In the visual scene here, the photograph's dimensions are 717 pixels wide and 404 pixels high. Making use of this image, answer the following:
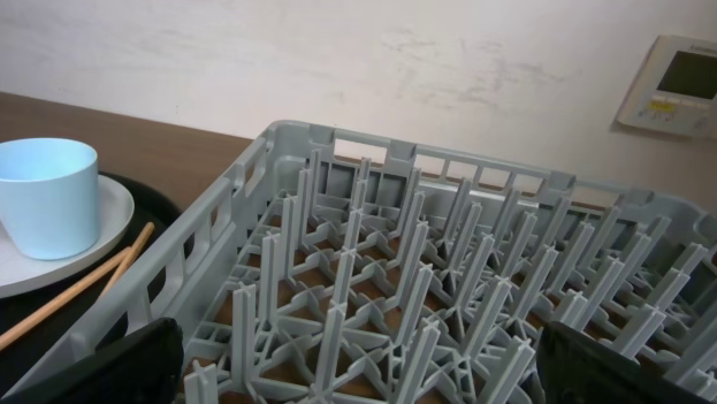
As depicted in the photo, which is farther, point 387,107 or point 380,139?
point 387,107

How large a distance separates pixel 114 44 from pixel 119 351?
663mm

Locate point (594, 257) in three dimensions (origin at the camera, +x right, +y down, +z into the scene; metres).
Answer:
(0.283, 0.066, 0.445)

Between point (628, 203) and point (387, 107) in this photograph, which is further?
point (387, 107)

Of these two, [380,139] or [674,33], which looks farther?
[674,33]

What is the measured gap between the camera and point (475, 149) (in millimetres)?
601

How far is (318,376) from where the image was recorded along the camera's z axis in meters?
0.244

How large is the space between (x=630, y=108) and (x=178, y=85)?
0.691 metres

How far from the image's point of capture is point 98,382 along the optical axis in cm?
6.6

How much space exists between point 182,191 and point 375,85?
31.4 centimetres

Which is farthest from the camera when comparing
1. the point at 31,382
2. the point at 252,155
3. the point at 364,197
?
the point at 364,197

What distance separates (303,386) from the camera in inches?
9.97

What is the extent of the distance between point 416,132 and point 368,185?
0.600 feet

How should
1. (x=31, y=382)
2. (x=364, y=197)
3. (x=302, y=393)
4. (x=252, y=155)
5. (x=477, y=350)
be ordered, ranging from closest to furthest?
(x=31, y=382)
(x=302, y=393)
(x=477, y=350)
(x=252, y=155)
(x=364, y=197)

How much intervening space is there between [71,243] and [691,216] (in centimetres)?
62.1

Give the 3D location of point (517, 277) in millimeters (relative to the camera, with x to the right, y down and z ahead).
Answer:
(171, 82, 400)

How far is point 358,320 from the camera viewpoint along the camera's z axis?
12.01 inches

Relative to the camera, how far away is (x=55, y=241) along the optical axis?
0.297m

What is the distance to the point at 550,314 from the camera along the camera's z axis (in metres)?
0.343

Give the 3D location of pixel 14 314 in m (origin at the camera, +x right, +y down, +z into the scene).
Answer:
(-0.249, 0.082, 0.268)

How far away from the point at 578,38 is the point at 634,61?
0.290ft

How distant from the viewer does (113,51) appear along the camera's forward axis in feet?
1.903

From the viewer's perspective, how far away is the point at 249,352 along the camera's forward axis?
237 millimetres
